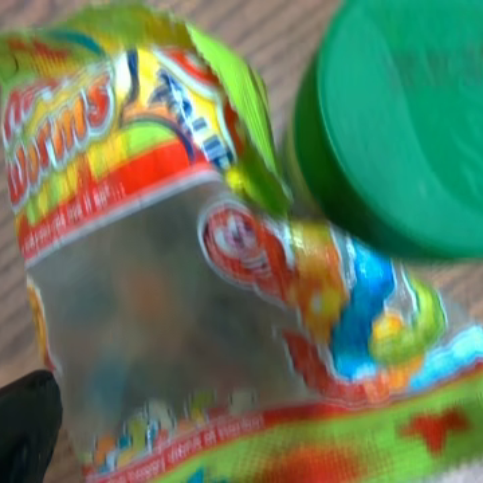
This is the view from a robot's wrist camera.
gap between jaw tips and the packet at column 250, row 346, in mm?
~16 millimeters
